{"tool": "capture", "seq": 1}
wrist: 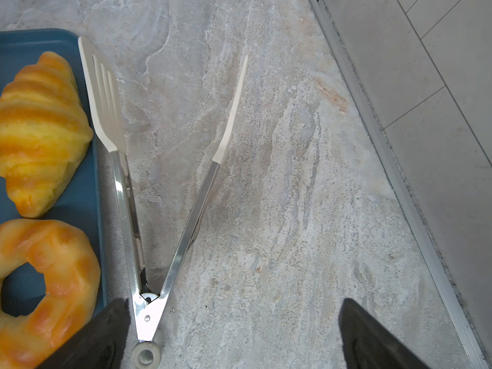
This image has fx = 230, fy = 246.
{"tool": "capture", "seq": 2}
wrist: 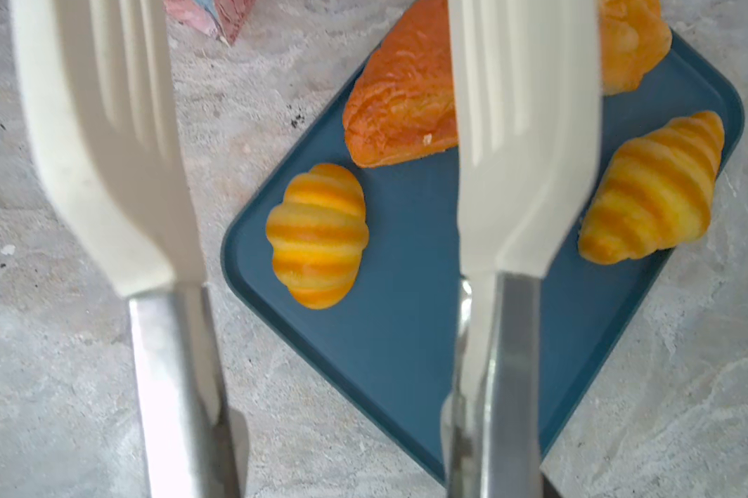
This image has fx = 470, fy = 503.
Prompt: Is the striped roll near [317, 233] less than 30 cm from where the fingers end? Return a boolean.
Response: True

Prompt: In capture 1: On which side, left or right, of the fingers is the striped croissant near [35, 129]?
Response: Left

